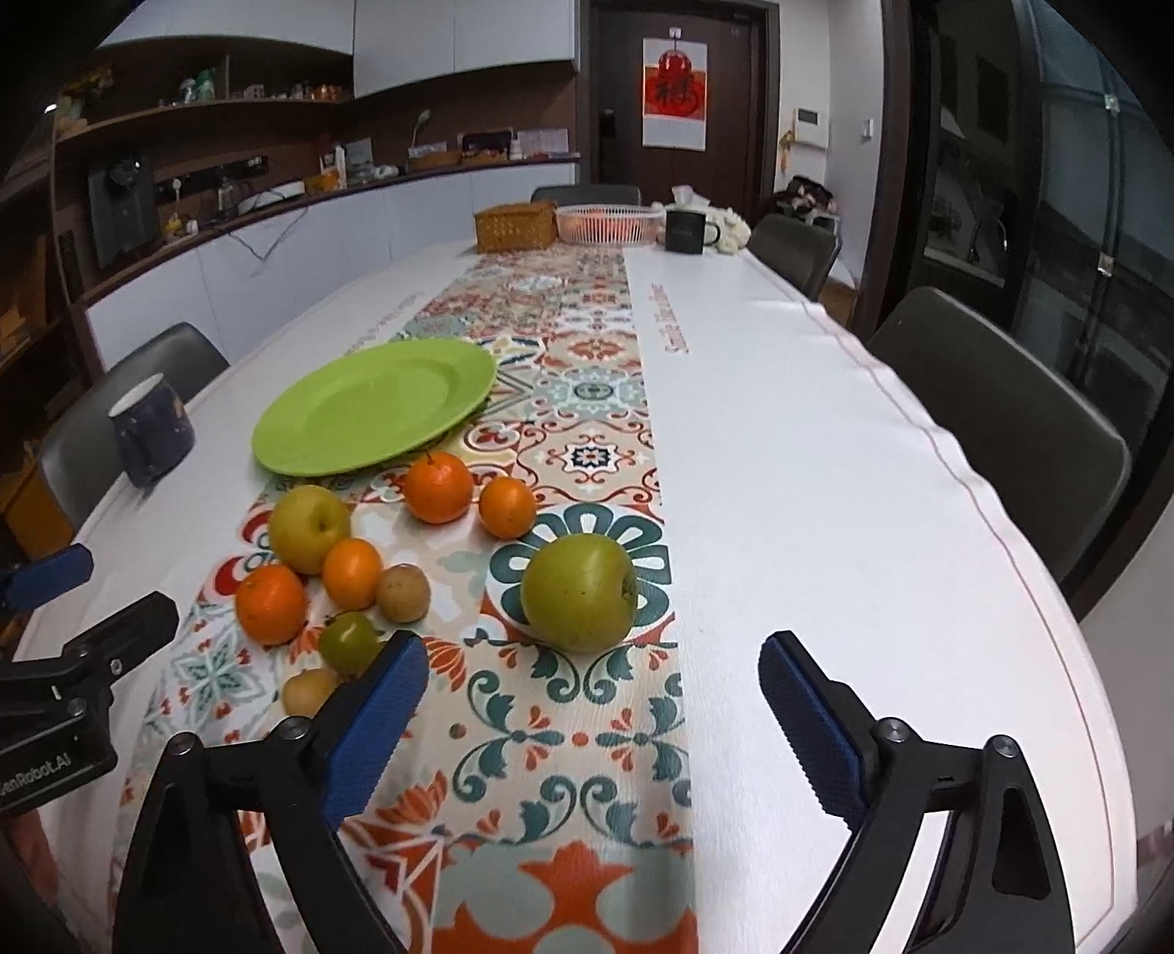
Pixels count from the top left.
Would sliding the green apple @ <578, 591> a little leftward in the image bring it nearer to the large yellow-green apple @ <309, 527>?
Yes.
Compared with the large yellow-green apple @ <309, 527>, which side edge of the frame is the green apple @ <578, 591> farther from, left or right?
Left.
Would swinging the camera left bring the brown round fruit @ <402, 591> closer to the middle of the image?
Yes.
